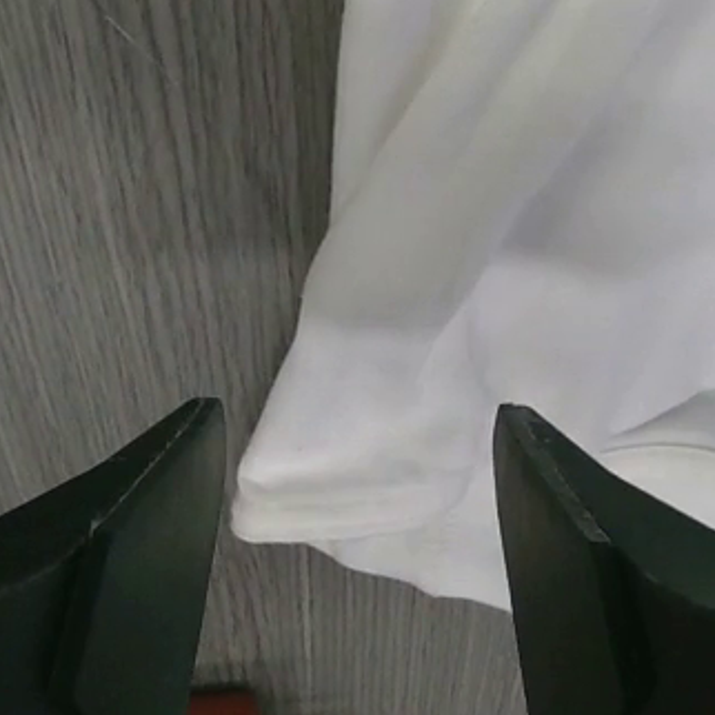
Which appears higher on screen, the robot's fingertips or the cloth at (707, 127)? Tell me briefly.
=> The cloth at (707, 127) is higher in the picture.
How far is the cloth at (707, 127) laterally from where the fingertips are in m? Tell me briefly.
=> Estimate: 0.070 meters to the right.
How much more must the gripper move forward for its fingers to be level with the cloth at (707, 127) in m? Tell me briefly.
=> Still 0.059 meters.
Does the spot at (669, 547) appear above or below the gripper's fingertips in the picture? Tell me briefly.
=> In the picture, the spot at (669, 547) is below the gripper's fingertips.
